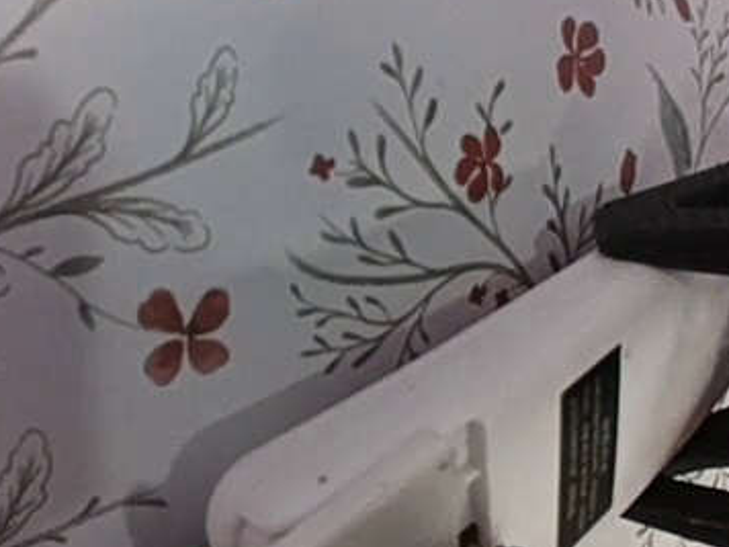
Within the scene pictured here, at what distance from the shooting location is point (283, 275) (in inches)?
3.86

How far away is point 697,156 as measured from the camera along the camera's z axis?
164 millimetres

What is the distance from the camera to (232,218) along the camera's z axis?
0.092 m

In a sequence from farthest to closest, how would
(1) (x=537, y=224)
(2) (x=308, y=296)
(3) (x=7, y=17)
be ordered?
(1) (x=537, y=224) → (2) (x=308, y=296) → (3) (x=7, y=17)

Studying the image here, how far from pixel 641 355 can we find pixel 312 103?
6.9cm

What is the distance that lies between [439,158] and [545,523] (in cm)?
6.2

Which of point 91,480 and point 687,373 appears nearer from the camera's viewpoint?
point 91,480

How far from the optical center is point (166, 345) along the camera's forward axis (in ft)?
0.292

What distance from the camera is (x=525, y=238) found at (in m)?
0.127

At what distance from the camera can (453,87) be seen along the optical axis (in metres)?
0.111

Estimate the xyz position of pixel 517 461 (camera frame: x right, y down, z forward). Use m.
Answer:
(0.021, 0.027, 0.095)

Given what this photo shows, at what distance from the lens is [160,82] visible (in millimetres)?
83

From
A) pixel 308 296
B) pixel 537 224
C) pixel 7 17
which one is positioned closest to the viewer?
pixel 7 17

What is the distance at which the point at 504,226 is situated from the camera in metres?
0.123

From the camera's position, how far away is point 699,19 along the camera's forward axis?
15.9 cm

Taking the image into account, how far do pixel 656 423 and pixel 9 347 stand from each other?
0.112 metres

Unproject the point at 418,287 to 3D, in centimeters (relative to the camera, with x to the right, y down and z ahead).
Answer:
(0.9, 0.2, 11.3)

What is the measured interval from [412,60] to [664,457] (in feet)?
0.313

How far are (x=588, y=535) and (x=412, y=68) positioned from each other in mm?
88

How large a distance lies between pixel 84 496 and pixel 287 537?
1.22 inches

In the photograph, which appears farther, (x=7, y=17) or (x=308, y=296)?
(x=308, y=296)

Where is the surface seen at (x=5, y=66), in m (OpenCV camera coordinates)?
(-0.042, -0.023, 0.071)

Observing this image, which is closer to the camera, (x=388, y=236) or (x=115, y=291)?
(x=115, y=291)
